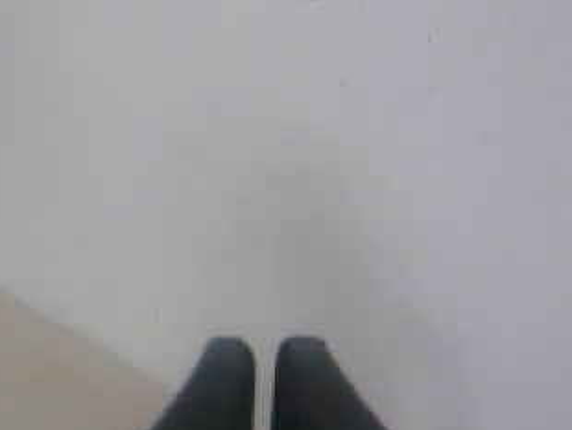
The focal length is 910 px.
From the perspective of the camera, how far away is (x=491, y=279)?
737 mm

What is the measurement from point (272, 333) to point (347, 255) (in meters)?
0.090

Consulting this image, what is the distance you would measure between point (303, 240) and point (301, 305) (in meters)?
0.056

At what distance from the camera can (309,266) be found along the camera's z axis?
72.3cm

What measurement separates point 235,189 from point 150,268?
9.3 centimetres

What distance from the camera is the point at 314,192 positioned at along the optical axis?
2.309 ft

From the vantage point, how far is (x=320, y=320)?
0.739 meters

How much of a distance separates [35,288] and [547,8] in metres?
0.445

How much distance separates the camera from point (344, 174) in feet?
2.300

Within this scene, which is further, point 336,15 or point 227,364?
point 336,15

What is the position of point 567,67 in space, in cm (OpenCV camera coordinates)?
(21.2, -11.2, 68.8)

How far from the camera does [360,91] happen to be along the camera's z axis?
68.2cm

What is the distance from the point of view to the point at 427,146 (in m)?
0.699

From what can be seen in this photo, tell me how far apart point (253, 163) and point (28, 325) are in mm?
212

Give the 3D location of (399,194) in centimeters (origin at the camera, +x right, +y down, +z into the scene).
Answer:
(8.9, -1.6, 70.9)

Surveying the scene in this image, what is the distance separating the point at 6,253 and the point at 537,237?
16.45 inches

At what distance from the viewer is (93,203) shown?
0.696 m

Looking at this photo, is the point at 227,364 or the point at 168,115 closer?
the point at 227,364

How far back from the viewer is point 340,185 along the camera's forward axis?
27.71 inches

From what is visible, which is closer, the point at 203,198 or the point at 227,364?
the point at 227,364

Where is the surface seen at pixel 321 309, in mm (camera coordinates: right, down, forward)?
(29, 76, 736)
